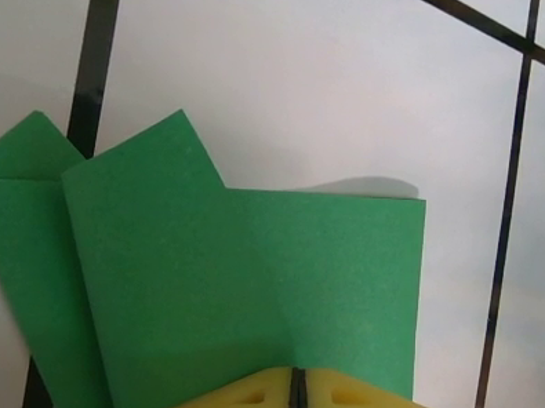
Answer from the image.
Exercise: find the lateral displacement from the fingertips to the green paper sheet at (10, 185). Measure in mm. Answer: The lateral move that lines the hand up with the green paper sheet at (10, 185) is 36 millimeters left.
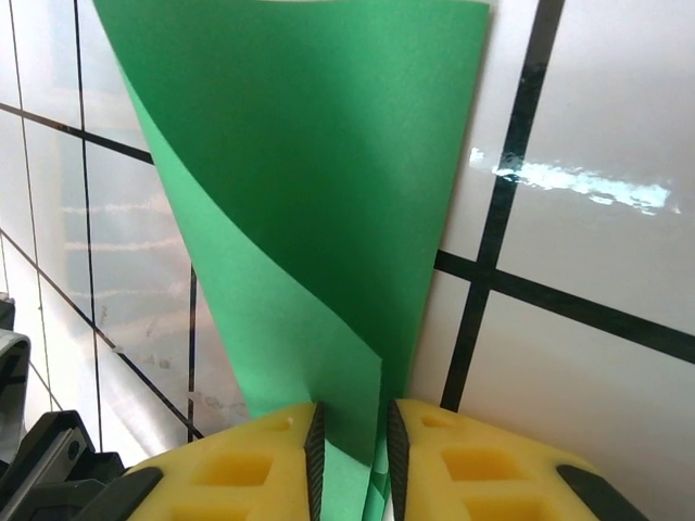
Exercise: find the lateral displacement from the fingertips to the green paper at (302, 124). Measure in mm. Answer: The lateral move that lines the hand up with the green paper at (302, 124) is 11 millimeters left.
